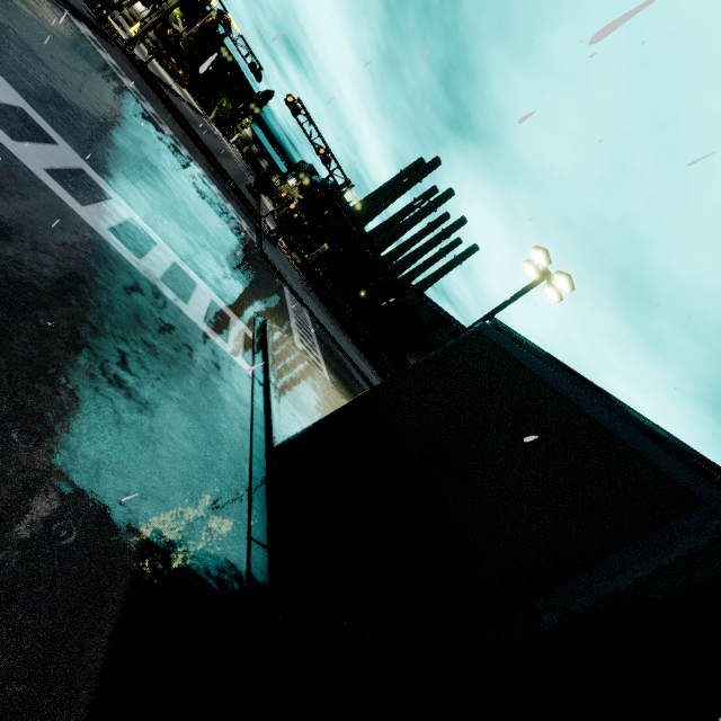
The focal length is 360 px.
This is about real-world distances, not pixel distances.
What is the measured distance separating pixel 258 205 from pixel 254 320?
4253 cm

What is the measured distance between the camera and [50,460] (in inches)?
148

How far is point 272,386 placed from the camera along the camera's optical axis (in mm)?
9828

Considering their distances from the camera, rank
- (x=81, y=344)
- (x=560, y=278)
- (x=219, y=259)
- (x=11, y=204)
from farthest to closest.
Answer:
(x=219, y=259) > (x=560, y=278) > (x=11, y=204) > (x=81, y=344)

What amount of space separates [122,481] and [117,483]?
7 centimetres

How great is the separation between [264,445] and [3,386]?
465 cm

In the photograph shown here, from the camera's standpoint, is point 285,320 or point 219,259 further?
point 285,320

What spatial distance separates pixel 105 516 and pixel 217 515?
1741 mm

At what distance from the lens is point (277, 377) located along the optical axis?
10789mm

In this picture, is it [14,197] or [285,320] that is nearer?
[14,197]

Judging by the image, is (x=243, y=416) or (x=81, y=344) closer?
(x=81, y=344)

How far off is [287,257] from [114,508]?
3505 centimetres

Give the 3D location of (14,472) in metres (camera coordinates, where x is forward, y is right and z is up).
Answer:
(3.39, -3.25, -1.05)

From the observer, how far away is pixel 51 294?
17.2ft

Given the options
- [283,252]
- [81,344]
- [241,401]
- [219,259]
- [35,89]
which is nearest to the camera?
[81,344]

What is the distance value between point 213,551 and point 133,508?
1259 millimetres

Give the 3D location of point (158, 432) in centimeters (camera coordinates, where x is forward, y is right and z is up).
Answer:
(538, -302, -107)

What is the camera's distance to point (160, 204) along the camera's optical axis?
12.3 metres

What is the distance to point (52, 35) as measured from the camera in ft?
44.9

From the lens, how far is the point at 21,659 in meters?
2.67

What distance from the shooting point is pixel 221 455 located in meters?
6.39

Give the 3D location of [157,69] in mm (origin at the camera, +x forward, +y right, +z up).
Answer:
(41750, -23550, 33726)

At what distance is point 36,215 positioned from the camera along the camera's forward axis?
6.07 meters
